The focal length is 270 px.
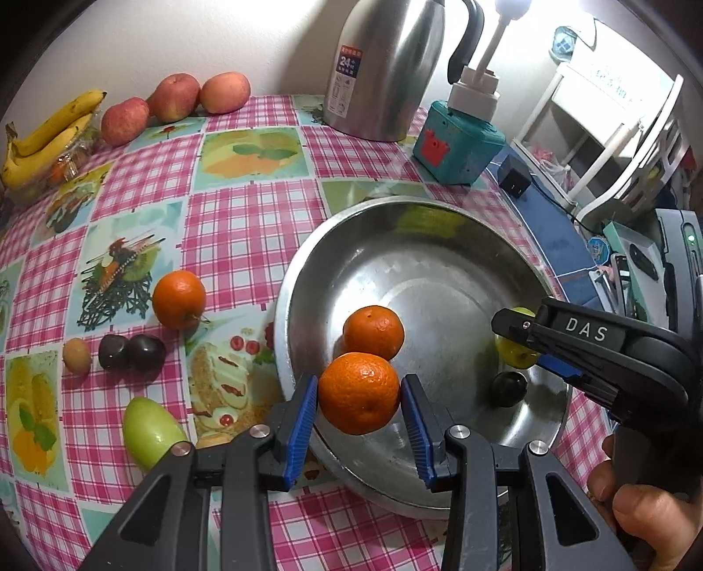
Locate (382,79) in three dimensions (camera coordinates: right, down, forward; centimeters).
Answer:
(3.0, -26.4, 22.5)

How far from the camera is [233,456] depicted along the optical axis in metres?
0.06

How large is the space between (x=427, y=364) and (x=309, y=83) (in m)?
0.45

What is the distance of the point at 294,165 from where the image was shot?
241mm

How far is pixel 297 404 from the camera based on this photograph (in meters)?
0.09

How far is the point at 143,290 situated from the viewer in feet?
0.51

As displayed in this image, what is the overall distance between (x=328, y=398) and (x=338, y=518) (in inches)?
3.57

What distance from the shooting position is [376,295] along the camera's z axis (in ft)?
0.65

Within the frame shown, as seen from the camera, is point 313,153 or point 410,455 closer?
point 410,455

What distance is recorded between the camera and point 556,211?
14.40 inches

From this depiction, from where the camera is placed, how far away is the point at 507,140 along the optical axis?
0.51 meters

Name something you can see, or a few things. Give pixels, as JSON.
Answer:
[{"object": "steel thermos jug", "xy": [387, 66]}]

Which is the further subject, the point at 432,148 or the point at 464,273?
the point at 432,148

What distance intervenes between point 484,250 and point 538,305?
0.07 meters

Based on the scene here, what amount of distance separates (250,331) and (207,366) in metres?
0.04

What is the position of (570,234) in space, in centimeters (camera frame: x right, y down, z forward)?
(36.8, -12.9, 34.4)

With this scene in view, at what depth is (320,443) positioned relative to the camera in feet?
0.38

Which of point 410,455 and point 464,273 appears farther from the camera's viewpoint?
point 464,273
